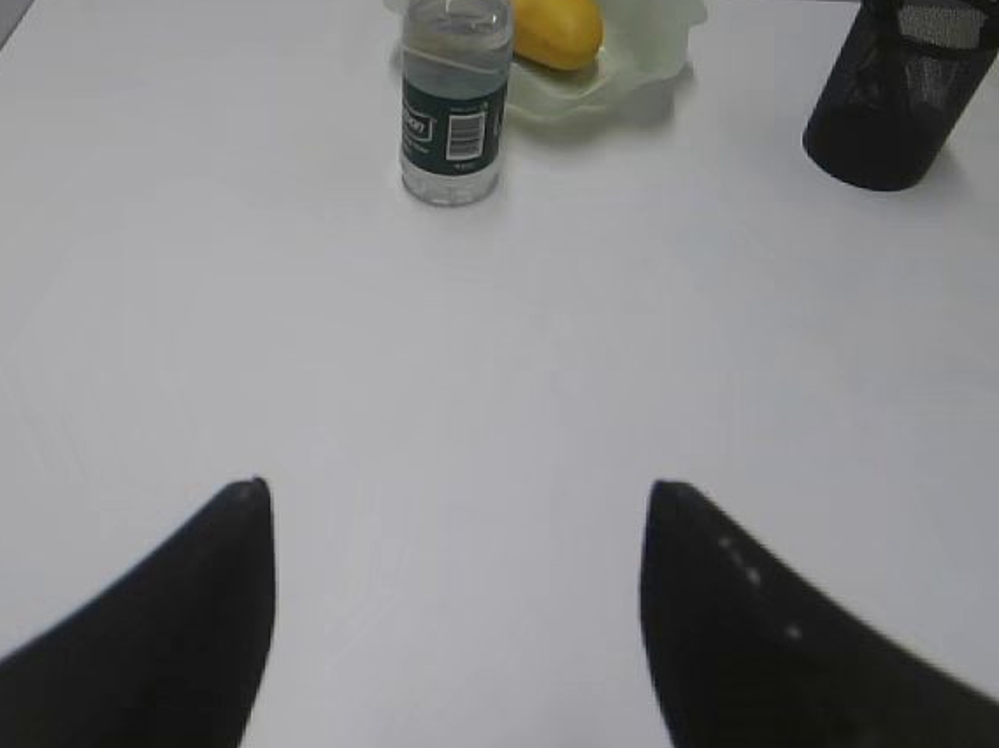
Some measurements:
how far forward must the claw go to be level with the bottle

33.7 cm

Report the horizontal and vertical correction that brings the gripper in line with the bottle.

Right 0.6 cm, up 5.2 cm

